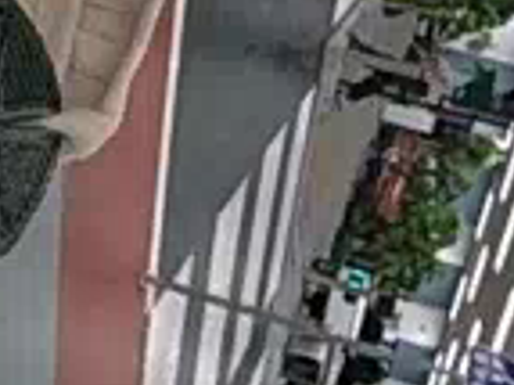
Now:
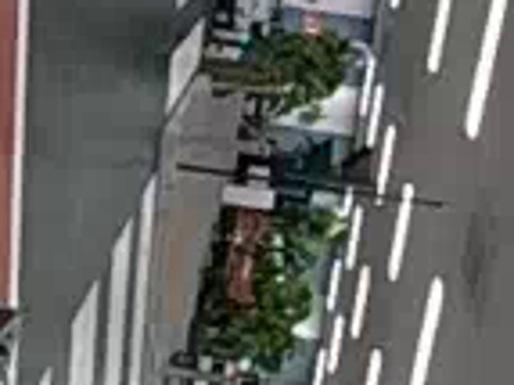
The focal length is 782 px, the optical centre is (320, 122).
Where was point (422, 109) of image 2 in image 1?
out of view
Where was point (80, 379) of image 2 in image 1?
[221, 267]
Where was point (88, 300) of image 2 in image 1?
[236, 195]
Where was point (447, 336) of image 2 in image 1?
out of view
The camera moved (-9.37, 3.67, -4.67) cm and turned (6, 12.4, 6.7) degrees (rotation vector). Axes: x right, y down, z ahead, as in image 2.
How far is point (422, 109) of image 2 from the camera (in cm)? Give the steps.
In image 1: out of view, so can't triangulate
Depth by eye: about 965.9 cm
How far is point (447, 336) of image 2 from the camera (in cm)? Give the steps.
In image 1: out of view, so can't triangulate
Depth by eye: about 686.6 cm
